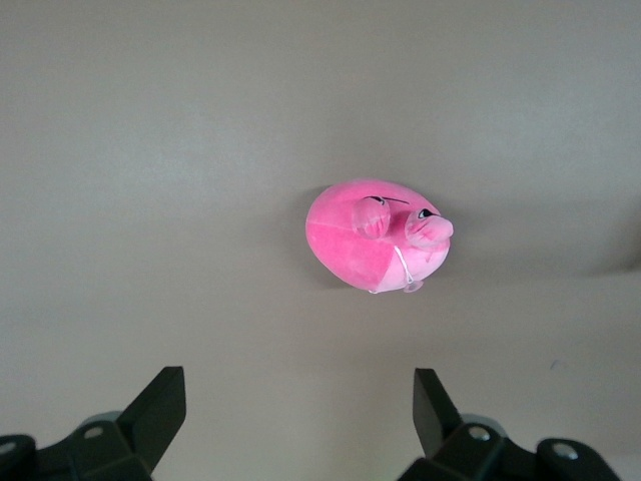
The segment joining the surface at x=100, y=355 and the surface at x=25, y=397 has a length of fifteen centimetres.
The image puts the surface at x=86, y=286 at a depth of sixty-one centimetres.
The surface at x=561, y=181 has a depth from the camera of fifty-nine centimetres.
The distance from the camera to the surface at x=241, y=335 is sixty-three centimetres.
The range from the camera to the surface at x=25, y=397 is sixty-four centimetres.
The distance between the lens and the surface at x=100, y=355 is sixty-three centimetres.
